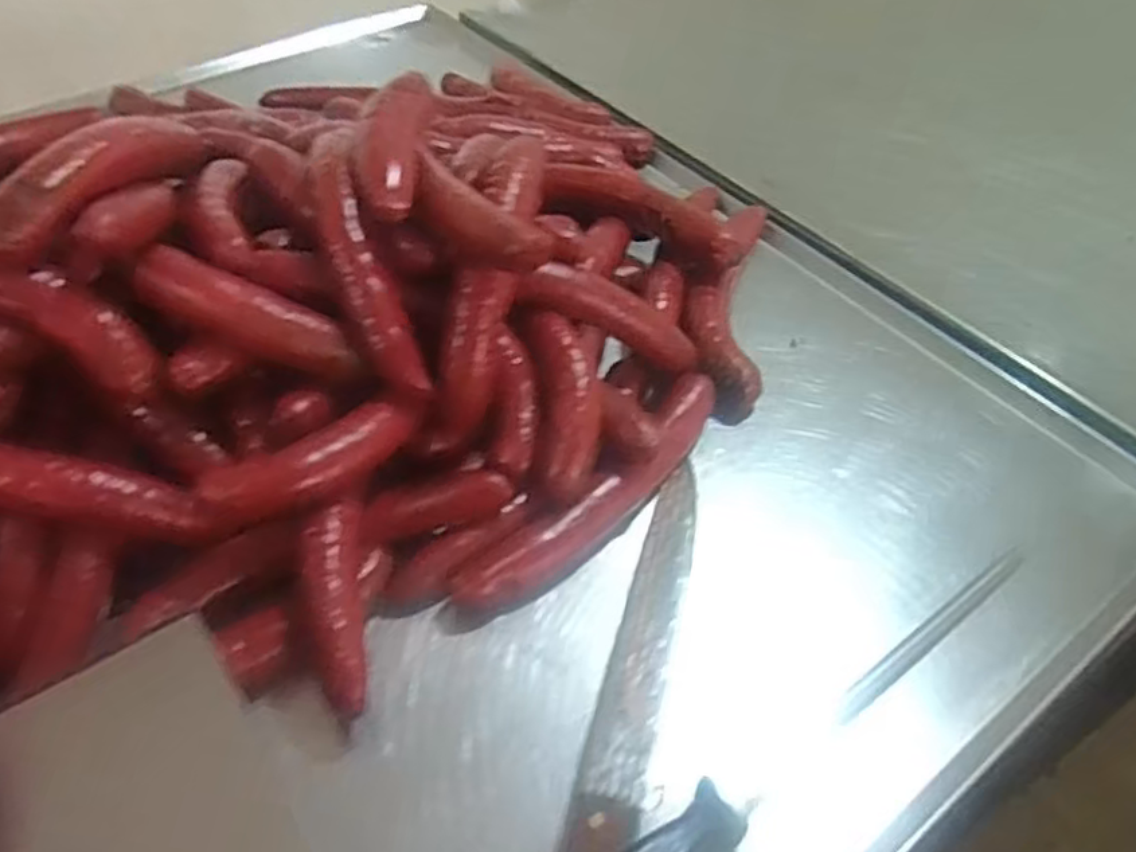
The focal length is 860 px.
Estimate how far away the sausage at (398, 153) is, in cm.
57.7
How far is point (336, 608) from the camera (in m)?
0.497
